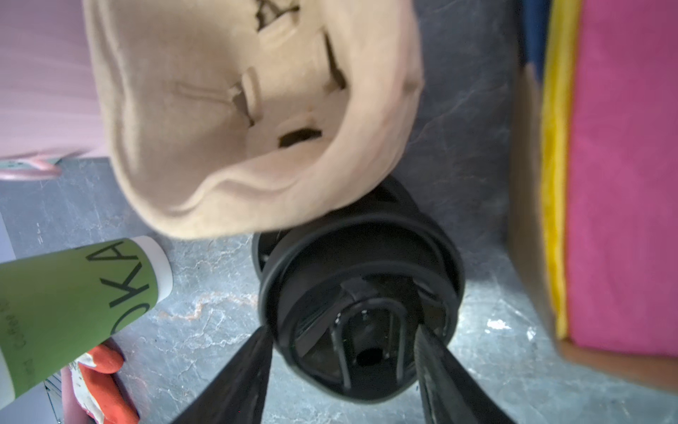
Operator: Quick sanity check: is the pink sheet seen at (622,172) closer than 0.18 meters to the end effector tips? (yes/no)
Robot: yes
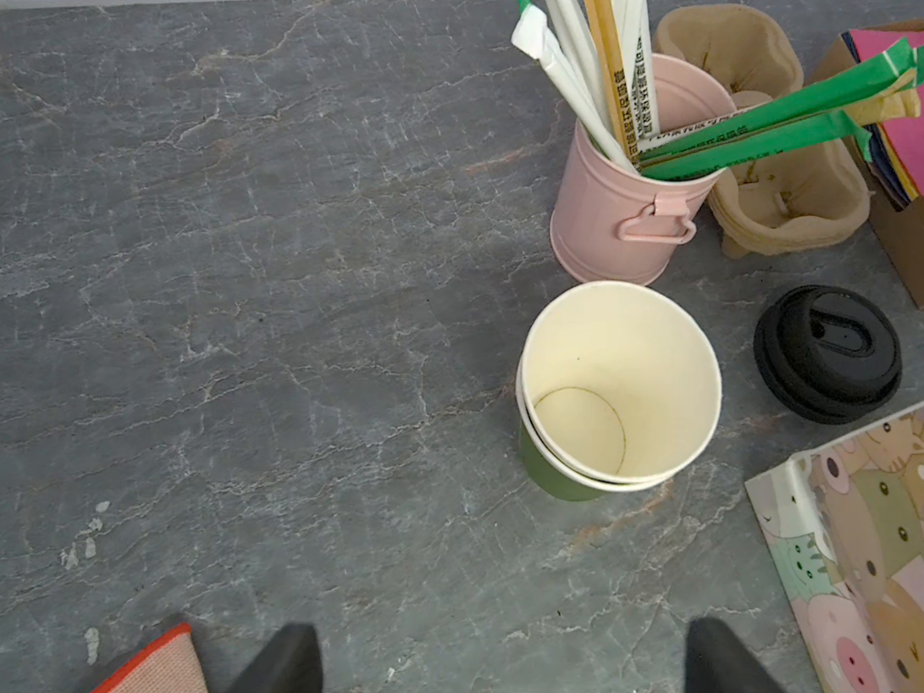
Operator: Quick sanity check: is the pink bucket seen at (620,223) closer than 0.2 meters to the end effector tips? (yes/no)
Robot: no
